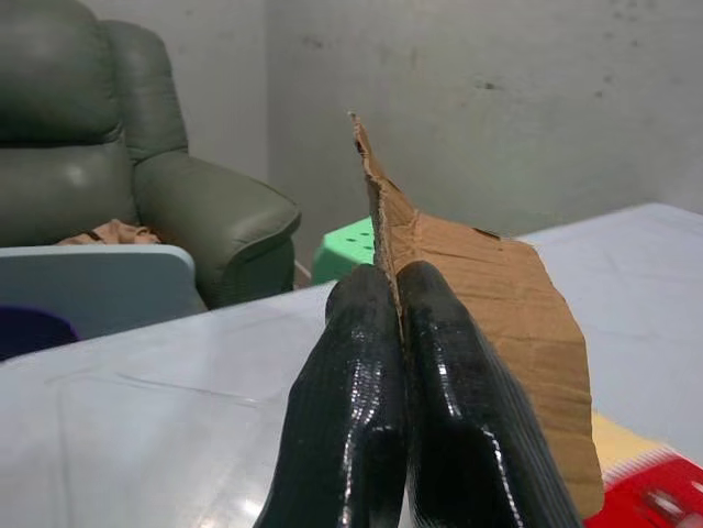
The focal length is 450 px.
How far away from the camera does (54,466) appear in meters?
0.186

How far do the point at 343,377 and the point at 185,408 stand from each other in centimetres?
18.2

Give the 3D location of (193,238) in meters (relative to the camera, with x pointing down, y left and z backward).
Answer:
(-0.039, 0.313, -0.890)

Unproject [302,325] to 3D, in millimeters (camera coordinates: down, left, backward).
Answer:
(43, 31, -284)

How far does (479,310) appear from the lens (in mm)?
133

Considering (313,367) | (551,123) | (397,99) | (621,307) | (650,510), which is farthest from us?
(397,99)

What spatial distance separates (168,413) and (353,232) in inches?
24.28

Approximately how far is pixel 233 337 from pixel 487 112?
0.756 meters

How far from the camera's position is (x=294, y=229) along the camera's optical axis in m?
0.916

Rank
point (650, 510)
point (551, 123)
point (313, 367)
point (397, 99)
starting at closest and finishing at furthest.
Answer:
point (313, 367)
point (650, 510)
point (551, 123)
point (397, 99)

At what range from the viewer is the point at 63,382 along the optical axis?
0.741ft

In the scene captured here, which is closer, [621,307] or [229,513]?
[229,513]

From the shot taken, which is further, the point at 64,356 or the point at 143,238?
the point at 143,238

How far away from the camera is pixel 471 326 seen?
0.073 meters

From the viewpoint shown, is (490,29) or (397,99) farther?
(397,99)

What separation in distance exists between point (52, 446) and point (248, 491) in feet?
0.296

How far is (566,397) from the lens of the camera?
0.399ft

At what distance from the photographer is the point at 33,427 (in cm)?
20.2

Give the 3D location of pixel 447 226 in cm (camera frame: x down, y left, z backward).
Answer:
(-1.2, -3.6, -16.7)

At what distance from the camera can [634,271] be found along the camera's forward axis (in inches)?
16.59

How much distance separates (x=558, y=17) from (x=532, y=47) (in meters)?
0.063

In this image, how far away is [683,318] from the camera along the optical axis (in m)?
0.347

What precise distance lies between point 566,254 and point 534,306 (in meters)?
0.336
